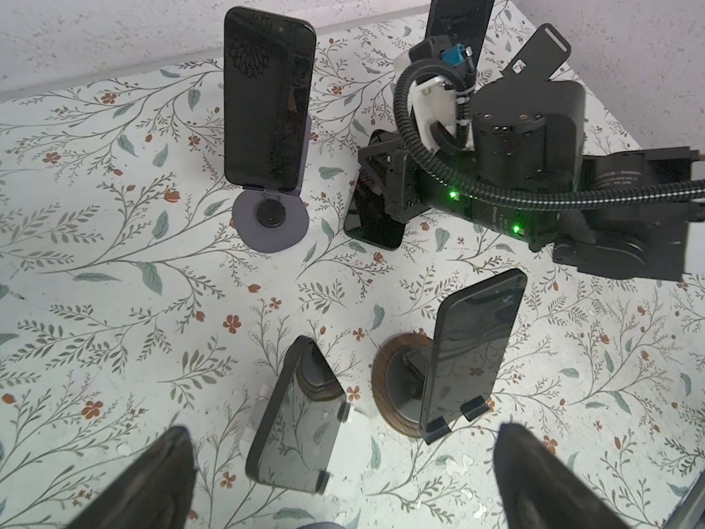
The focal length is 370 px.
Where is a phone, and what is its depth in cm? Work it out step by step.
Pixel: (268, 42)
Edges: (252, 187), (272, 13)
Apparent span = √((272 − 252)² + (187 − 13)²) = 175 px
True span ≈ 14.4 cm
Distance = focal length × true span ÷ apparent span = 370 × 14.4 ÷ 175 = 30.4 cm
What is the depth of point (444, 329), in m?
0.241
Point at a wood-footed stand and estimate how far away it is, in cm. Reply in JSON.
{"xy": [402, 359], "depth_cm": 38.4}
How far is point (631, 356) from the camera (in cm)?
46.1
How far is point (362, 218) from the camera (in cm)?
44.3
